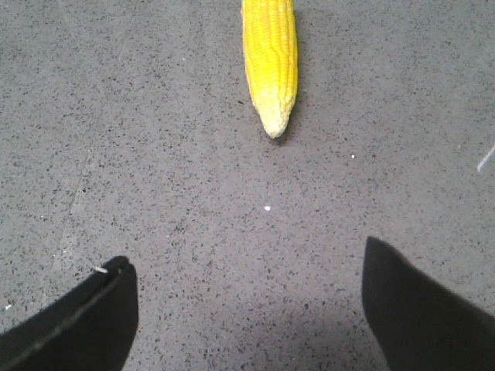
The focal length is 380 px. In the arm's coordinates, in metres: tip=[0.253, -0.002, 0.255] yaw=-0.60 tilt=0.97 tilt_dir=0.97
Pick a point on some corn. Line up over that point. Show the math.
Corn: at (268, 22)
Spot straight below the gripper: (258, 363)
Offset right in the picture ≈ 0.018 m
Offset up in the picture ≈ 0.266 m
Picture right, in the arm's axes = (cos(yaw), sin(yaw)) = (cos(-0.60), sin(-0.60)) = (0.825, -0.565)
Picture up, in the arm's axes = (-sin(yaw), cos(yaw)) = (0.565, 0.825)
Move = offset right · picture right + offset up · picture up = 0.018 · (0.825, -0.565) + 0.266 · (0.565, 0.825) = (0.165, 0.209) m
Target = tip + move = (0.253, -0.002) + (0.165, 0.209) = (0.418, 0.207) m
Length of the move = √(0.165² + 0.209²) = 0.266 m
Lined up before moving (within 0.02 m)? 0.266 ≥ 0.02, so no
